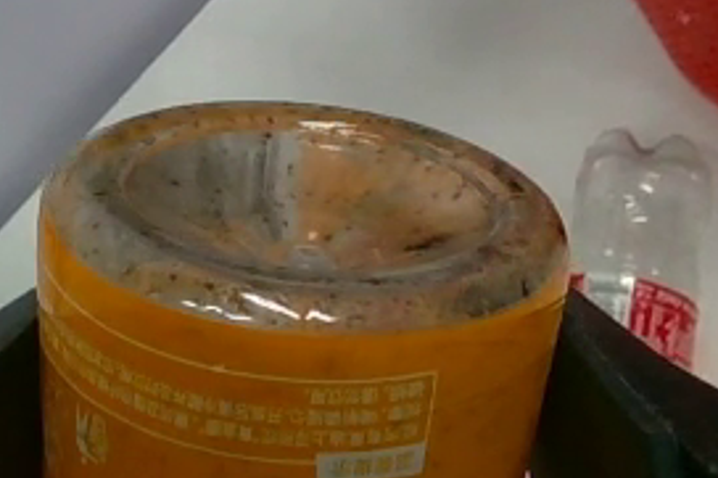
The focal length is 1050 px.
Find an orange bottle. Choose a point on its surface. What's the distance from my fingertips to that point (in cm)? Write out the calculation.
Where the fingertips would meet: pixel (298, 304), depth: about 14.9 cm
Orange bottle: pixel (304, 305), depth: about 9.3 cm
Ahead = object depth - fingertip depth = 9.3 - 14.9 = -5.6 cm
Right of the fingertips: about 0.3 cm
Down from the fingertips: about -0.7 cm
Distance = sqrt(ahead^2 + right^2 + down^2) = sqrt((-5.6)^2 + 0.3^2 + (-0.7)^2) = 5.7 cm
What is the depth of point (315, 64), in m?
0.645
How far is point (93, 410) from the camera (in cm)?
10.1
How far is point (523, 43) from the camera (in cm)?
57.9
